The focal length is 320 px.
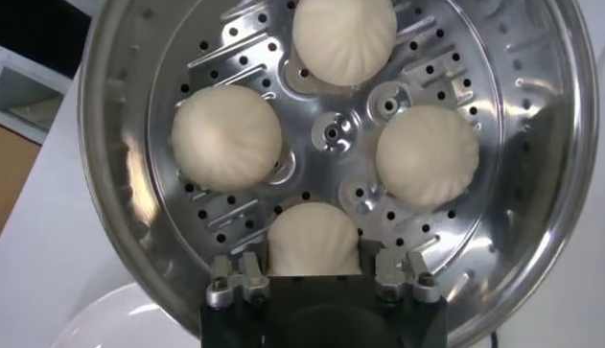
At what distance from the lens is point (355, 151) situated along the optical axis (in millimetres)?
252

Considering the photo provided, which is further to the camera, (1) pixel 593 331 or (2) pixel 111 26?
(1) pixel 593 331

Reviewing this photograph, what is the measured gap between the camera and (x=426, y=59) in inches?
10.13

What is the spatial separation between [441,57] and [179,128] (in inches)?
8.32

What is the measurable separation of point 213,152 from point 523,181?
0.22 meters

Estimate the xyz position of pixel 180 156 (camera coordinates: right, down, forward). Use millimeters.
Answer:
(-81, -11, 210)

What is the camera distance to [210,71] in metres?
0.24

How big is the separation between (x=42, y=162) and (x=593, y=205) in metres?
0.71

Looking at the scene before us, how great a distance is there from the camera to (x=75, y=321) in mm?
359

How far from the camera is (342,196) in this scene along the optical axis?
252mm

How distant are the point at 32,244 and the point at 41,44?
0.61 metres

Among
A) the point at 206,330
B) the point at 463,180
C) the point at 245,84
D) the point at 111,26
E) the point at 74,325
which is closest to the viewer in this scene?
the point at 206,330

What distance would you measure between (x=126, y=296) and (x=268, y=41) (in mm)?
326

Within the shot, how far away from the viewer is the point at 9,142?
109.3 centimetres

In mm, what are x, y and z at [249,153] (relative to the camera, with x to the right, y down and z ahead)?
(-34, -13, 208)

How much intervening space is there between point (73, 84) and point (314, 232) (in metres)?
0.36

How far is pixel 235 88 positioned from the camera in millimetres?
217

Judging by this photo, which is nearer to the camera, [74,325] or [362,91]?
[362,91]

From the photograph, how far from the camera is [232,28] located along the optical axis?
0.803 feet

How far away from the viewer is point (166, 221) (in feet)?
0.76

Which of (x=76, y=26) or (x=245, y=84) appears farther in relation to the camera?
(x=76, y=26)

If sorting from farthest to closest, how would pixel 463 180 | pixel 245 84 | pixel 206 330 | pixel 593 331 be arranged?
pixel 593 331
pixel 245 84
pixel 463 180
pixel 206 330

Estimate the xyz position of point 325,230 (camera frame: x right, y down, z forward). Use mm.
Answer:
(16, 40, 224)
